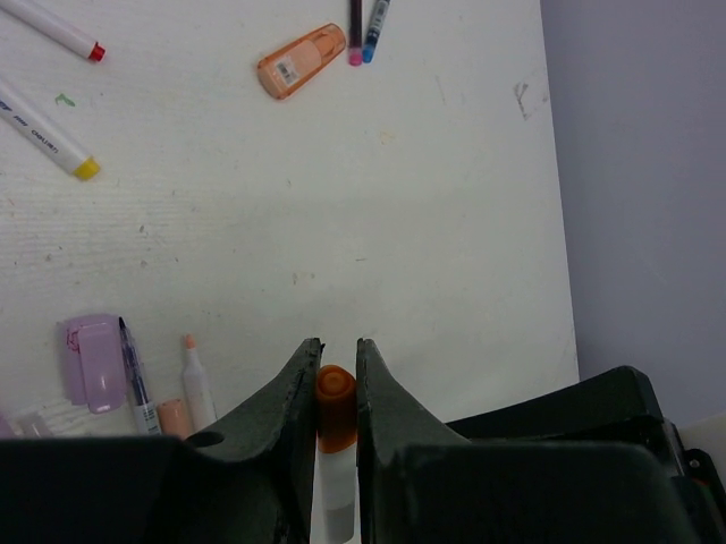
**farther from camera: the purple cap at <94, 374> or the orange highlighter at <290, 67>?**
The orange highlighter is the farther one.

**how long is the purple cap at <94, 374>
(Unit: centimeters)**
That's around 4.5 centimeters.

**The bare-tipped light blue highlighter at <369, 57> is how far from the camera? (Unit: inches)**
Close to 13.9 inches.

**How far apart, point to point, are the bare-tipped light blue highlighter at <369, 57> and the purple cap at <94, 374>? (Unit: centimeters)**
Straight line: 29.5 centimeters.

